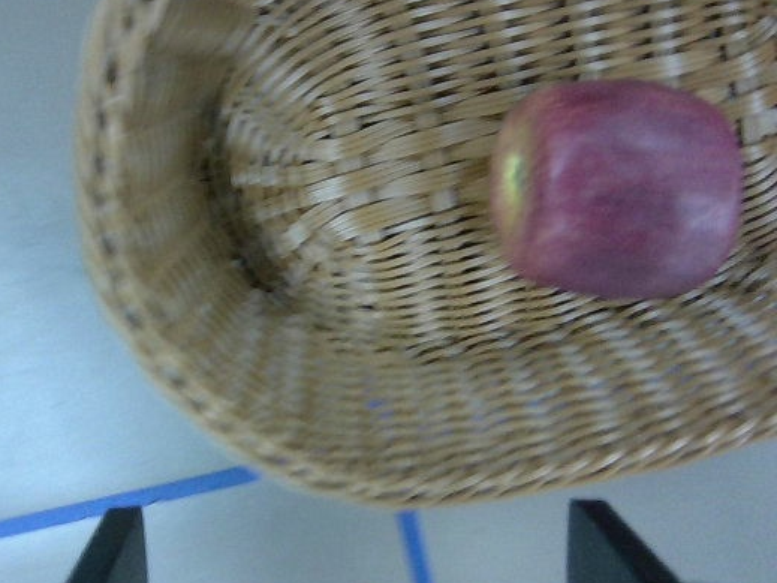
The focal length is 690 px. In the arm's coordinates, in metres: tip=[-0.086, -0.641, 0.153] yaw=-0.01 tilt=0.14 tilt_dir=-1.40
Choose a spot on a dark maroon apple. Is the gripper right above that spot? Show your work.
Dark maroon apple: at (616, 174)
Where the gripper would land: (321, 331)
Gap right in the picture ~ 0.087 m
Gap up in the picture ~ 0.072 m
Picture right, in the arm's axes = (cos(yaw), sin(yaw)) = (cos(-0.01), sin(-0.01)) = (1.000, -0.010)
Picture up, in the arm's axes = (-sin(yaw), cos(yaw)) = (0.010, 1.000)
Move = gap right * picture right + gap up * picture up = 0.087 * (1.000, -0.010) + 0.072 * (0.010, 1.000) = (0.088, 0.071) m
Goal = tip + move = (-0.086, -0.641) + (0.088, 0.071) = (0.002, -0.570) m
Distance to move = sqrt(0.088**2 + 0.071**2) = 0.113 m
Lined up (within 0.02 m)? 0.113 >= 0.02, so no
